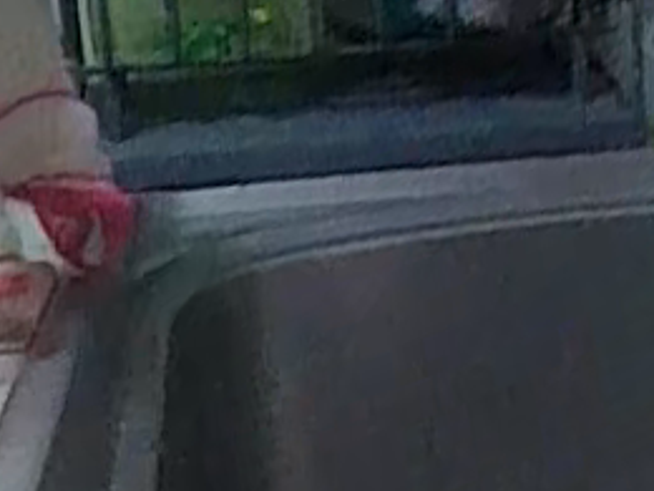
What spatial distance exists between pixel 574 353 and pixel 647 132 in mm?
93

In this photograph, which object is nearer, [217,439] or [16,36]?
[16,36]

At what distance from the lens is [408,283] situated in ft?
1.75

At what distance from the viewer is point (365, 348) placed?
1.753 feet

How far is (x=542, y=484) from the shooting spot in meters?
0.56

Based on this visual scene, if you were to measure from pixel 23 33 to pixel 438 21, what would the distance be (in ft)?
0.68

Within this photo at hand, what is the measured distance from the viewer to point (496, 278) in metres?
0.54

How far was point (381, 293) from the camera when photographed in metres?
0.53

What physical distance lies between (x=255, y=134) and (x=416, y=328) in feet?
0.32

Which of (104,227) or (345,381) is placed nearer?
(104,227)

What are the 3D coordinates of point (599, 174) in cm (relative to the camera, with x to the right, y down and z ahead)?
(10.5, -2.7, 55.3)

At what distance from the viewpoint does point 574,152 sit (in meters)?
0.56

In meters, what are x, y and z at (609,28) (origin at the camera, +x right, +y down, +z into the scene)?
(0.113, -0.086, 0.571)

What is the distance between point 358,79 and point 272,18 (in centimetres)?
4.1

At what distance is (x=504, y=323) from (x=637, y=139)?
0.09 metres

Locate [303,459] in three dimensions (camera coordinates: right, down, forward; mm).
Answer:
(-9, 82, 541)

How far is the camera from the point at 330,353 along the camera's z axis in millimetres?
529

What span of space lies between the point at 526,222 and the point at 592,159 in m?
0.04

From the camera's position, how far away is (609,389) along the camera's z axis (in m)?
0.55

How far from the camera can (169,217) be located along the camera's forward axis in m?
0.54

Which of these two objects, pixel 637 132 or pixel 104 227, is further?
pixel 637 132
